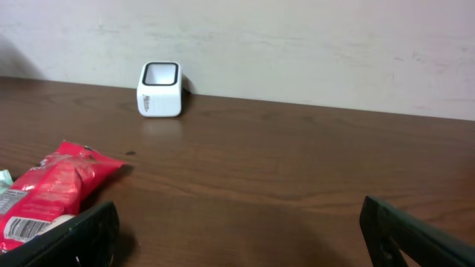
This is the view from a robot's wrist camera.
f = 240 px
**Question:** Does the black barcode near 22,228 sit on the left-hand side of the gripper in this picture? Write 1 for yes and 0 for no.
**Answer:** 1

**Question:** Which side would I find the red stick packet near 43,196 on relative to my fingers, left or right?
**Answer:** For the red stick packet near 43,196, it's left.

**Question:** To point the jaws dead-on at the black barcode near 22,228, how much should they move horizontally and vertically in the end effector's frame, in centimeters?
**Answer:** It's 20.8 centimeters left and 11.1 centimeters down in the gripper's frame.

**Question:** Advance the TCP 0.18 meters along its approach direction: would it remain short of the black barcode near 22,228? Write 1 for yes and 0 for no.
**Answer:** 0

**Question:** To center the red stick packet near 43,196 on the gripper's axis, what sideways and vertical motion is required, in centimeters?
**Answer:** Go 21.2 centimeters left and 10.2 centimeters down.

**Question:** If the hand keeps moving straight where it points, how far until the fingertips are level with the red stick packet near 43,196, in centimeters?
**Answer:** Close to 13.6 centimeters.

